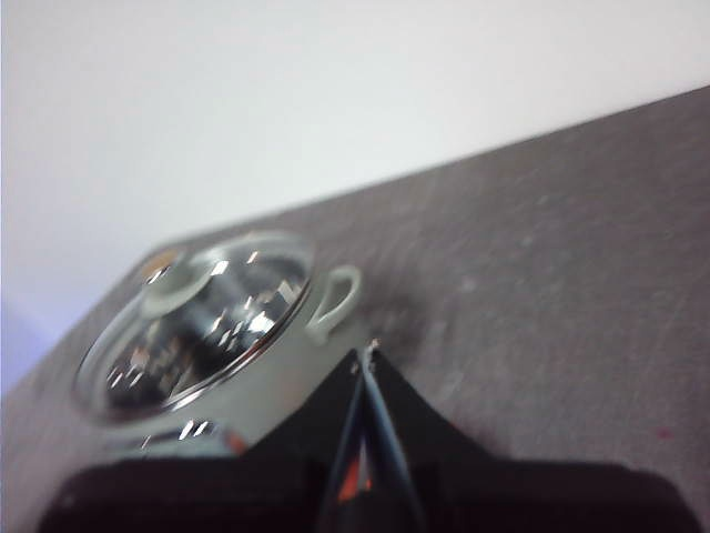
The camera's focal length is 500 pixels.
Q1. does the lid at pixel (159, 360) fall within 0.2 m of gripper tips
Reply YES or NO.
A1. NO.

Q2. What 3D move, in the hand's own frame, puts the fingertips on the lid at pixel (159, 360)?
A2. 0.212 m left, 0.209 m down and 0.336 m forward.

